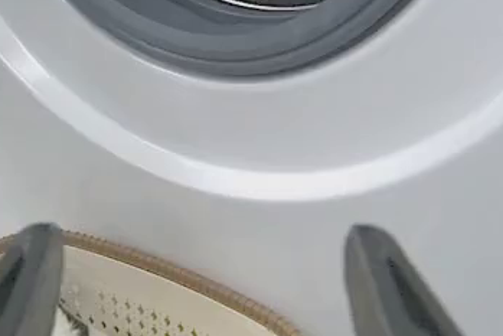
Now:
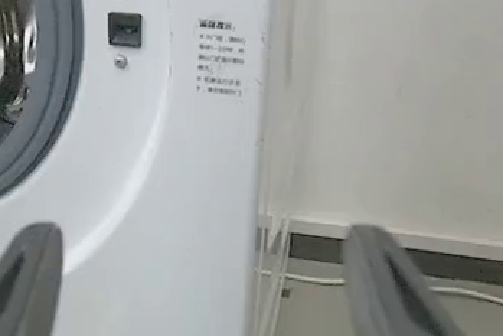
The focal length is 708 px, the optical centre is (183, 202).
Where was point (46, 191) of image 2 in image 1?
[388, 62]
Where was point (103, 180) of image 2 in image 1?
[484, 58]
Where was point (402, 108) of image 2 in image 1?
out of view
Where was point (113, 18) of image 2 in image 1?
out of view
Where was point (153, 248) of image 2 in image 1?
out of view
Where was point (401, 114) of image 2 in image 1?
out of view
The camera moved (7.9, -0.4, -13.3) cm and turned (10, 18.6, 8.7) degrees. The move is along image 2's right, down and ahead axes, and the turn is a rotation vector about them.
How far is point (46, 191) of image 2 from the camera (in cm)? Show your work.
Match in image 1: (388, 62)
Lens distortion: small
Without the rotation = (388, 62) rotated by (-10, -18.6, -8.7) degrees = (138, 180)
Parallax in x = 138 - 46 = 92 px
Pixels from centre = 138 - 183 = -45 px
Depth = (focal length × move right - pixels from centre × move ahead) / parallax = (708 × 7.9 - (-45) × (-13.3)) / 92 = (5593.2 - 598.5) / 92 = 4994.7 / 92 = 54.3 cm
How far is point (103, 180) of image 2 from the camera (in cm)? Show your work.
Match in image 1: (484, 58)
Lens distortion: small
Without the rotation = (484, 58) rotated by (-10, -18.6, -8.7) degrees = (221, 167)
Parallax in x = 221 - 103 = 118 px
Pixels from centre = 221 - 183 = 38 px
Depth = (focal length × move right - pixels from centre × move ahead) / parallax = (708 × 7.9 - 38 × (-13.3)) / 118 = (5593.2 - (-505.4)) / 118 = 6098.6 / 118 = 51.7 cm
